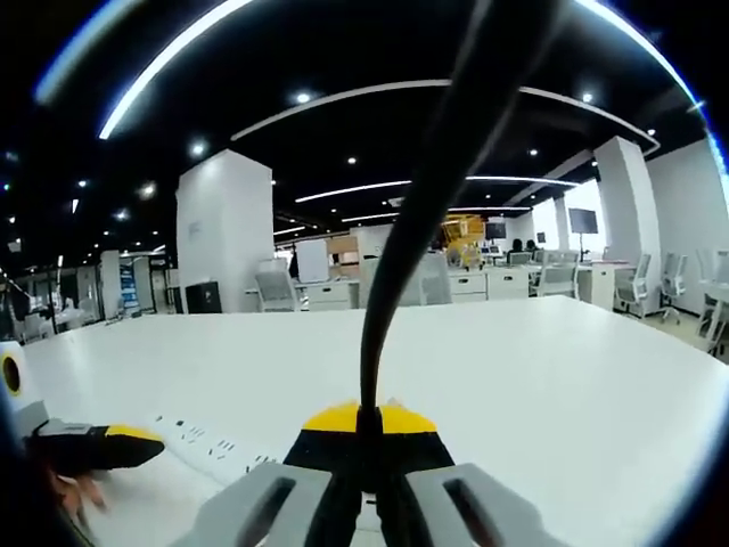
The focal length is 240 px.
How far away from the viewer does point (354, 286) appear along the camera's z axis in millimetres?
2194

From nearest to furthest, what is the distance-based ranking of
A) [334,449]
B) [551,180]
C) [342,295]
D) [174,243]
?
[334,449] < [342,295] < [174,243] < [551,180]

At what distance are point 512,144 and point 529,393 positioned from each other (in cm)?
450.8

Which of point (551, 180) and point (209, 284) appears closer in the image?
point (209, 284)

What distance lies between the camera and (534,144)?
282.8cm

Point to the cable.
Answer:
[368, 365]

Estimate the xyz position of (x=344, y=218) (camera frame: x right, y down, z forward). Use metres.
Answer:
(-0.527, -1.600, 5.208)

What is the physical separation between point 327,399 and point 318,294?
1.96 metres

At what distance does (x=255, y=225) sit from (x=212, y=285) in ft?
3.44

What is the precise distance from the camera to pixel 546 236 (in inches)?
191.99

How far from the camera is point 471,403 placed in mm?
198

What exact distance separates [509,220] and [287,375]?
627.6 centimetres

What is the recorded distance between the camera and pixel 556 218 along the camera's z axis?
15.518ft

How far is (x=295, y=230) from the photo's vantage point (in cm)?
517.6

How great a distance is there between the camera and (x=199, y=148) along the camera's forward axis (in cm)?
203.1

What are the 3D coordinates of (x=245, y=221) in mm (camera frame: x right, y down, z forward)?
(-1541, -856, 2658)

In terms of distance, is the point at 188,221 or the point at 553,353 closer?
the point at 553,353

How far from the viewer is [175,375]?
27.6 cm
